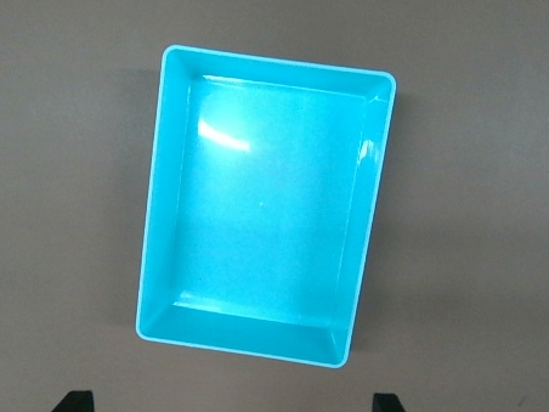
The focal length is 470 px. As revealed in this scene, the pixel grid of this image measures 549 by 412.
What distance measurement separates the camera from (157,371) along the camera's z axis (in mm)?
627

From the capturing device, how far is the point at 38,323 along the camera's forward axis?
0.62m

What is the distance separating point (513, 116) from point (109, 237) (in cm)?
53.0

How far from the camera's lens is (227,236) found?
60.7 cm

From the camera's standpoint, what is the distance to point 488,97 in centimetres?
58.8

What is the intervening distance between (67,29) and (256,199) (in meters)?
0.31

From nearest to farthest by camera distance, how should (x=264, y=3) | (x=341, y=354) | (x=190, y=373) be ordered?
(x=341, y=354) < (x=264, y=3) < (x=190, y=373)

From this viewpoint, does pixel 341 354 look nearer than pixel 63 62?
Yes

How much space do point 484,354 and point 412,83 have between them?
36.4cm

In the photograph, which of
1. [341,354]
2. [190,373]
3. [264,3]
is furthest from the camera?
[190,373]

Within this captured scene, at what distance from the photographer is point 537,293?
0.61 m

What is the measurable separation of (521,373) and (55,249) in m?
0.64

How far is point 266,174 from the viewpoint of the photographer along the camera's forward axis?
23.61 inches

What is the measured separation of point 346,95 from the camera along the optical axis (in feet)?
1.93

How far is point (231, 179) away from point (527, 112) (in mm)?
372

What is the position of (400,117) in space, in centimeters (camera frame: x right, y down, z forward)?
(15.4, -10.8, 59.2)

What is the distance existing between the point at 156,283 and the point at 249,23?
1.093ft

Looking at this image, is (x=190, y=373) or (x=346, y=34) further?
(x=190, y=373)

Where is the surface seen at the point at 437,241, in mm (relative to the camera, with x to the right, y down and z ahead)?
(208, 46, 605)

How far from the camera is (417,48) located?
1.916ft

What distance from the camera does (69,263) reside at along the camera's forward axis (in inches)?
24.19

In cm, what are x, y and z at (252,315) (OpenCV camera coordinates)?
(-3.0, 14.5, 61.6)

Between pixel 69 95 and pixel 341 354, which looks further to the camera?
pixel 69 95
